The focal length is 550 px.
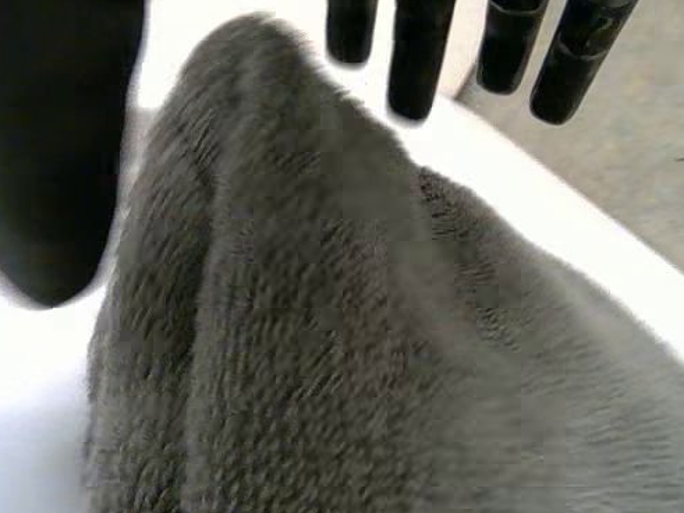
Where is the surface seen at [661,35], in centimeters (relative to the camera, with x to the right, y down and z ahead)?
(38.4, -26.6, 64.9)

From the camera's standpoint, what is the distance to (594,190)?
70.8 cm

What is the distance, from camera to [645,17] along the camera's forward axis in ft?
2.175

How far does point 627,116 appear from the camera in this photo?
2.224 feet

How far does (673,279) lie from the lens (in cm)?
59.8

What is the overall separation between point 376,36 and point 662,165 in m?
0.416

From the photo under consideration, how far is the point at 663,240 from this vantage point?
63.9 centimetres

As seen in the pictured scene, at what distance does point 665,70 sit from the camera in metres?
0.644

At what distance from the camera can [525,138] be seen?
79.3 centimetres

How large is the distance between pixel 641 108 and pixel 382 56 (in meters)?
0.359

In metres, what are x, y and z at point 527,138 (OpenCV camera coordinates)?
(0.269, -0.171, 0.791)

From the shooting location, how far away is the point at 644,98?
2.171ft

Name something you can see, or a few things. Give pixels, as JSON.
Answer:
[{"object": "towel", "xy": [385, 368]}]

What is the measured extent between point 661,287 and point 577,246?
0.094 m
